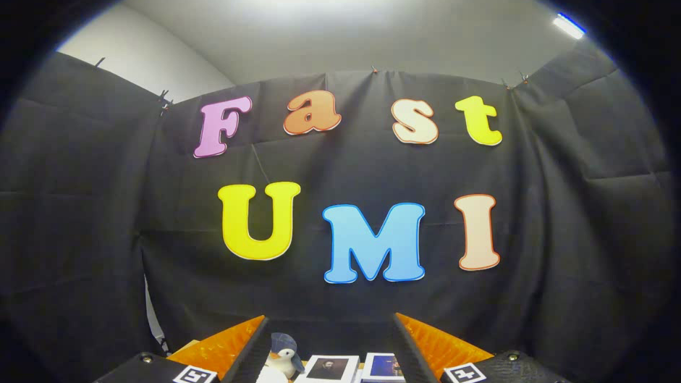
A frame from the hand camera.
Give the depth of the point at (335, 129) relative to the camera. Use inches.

34.8 inches.

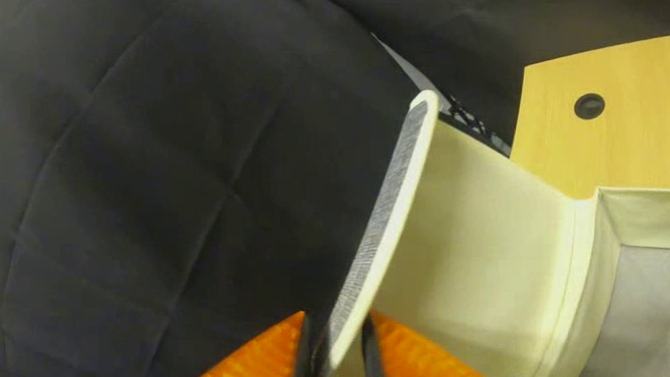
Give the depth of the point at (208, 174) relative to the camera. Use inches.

28.2 inches.

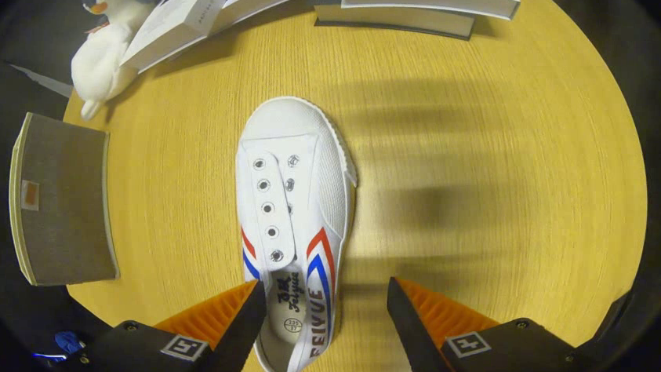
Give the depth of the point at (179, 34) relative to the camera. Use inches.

7.5 inches.

